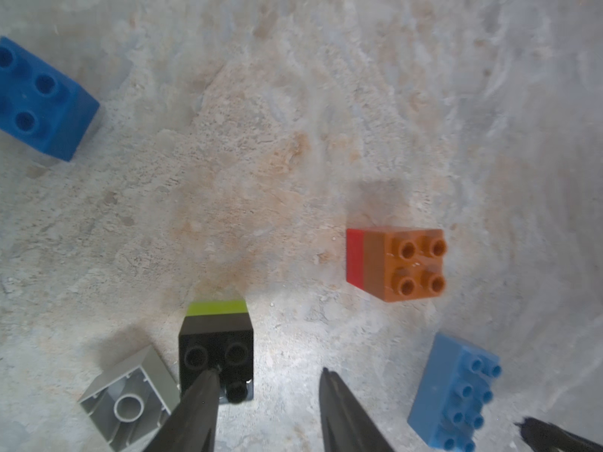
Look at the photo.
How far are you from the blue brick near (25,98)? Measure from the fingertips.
14.1cm
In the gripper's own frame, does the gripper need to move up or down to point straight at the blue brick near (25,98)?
up
